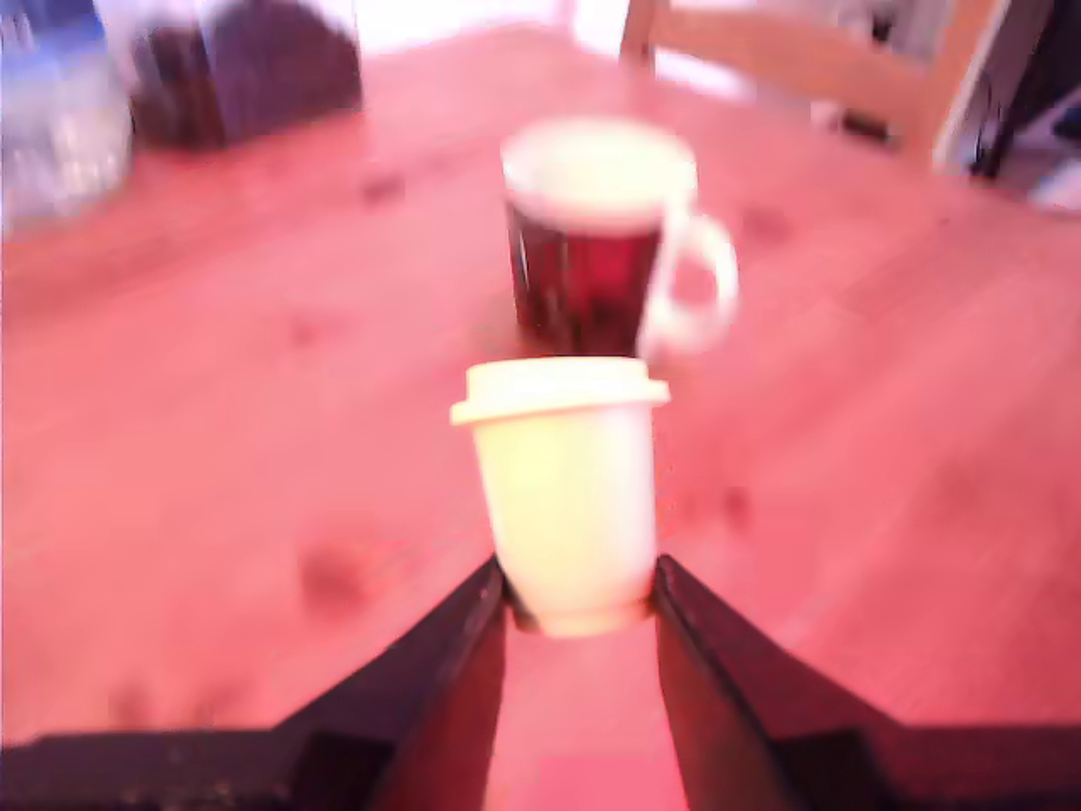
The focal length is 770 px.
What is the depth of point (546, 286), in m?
0.310
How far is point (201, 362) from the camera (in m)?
0.334
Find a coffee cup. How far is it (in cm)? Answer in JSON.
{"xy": [602, 237], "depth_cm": 28.6}
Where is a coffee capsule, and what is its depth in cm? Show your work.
Location: (566, 490)
Endpoints: (559, 357), (559, 636)
Span in the image = 636 - 357 = 279 px
Actual span ≈ 4.1 cm
Distance = focal length · actual span / span in the image = 770 · 4.1 / 279 = 11.3 cm
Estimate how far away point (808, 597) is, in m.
0.255
